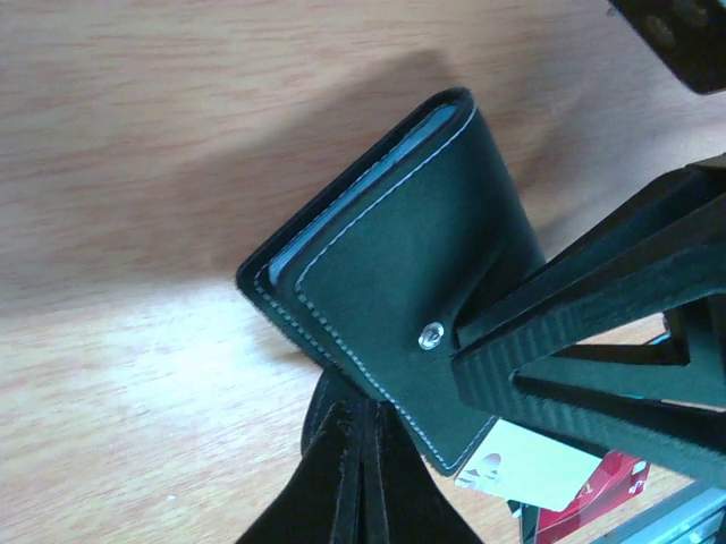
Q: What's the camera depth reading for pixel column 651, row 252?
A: 3.6 inches
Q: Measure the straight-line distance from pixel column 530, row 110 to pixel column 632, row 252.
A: 2.4 inches
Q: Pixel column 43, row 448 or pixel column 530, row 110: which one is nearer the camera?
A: pixel column 43, row 448
